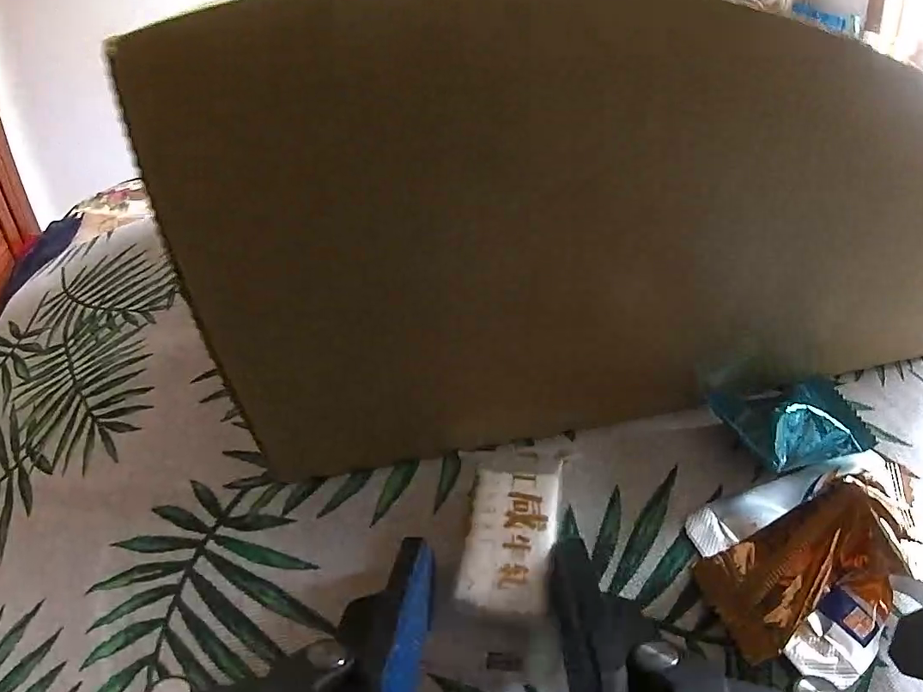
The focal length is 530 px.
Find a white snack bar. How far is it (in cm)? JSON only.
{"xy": [512, 544], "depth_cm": 11.7}
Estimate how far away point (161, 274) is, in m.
0.215
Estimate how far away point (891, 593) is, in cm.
10.7
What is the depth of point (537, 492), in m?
0.127
